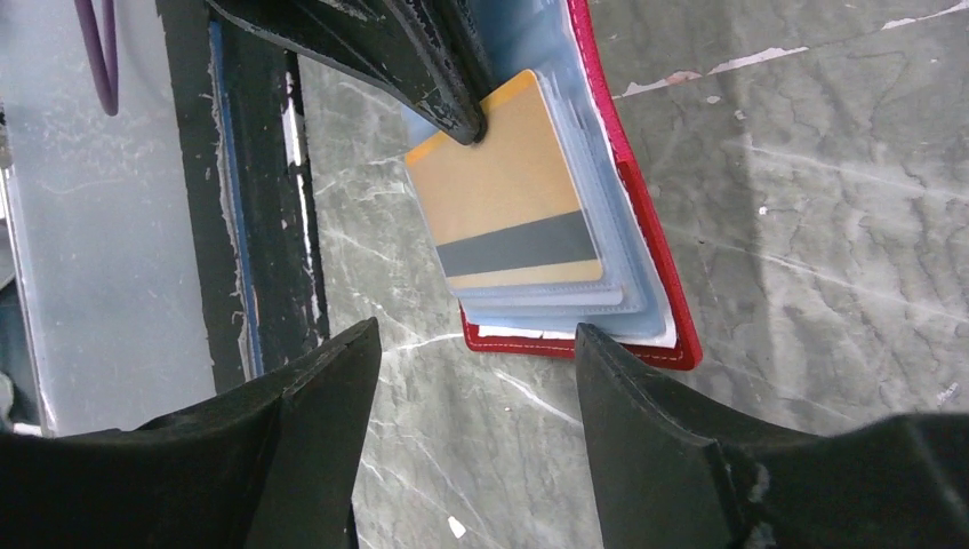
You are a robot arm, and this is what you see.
[request] Work out how far left or right the gold-tan card at x=496, y=185 is from the claw. (in cm)
[reply] Best guess: 0.6 cm right.
[request] Estimate the left/right move needed to align the gripper with the red card holder at x=681, y=357. (in cm)
[reply] 5.5 cm right or so.
[request] How far forward, along the gripper's axis, is the gold-tan card at x=496, y=185 from the tips of the jaws (cm)?
[reply] 3.0 cm.
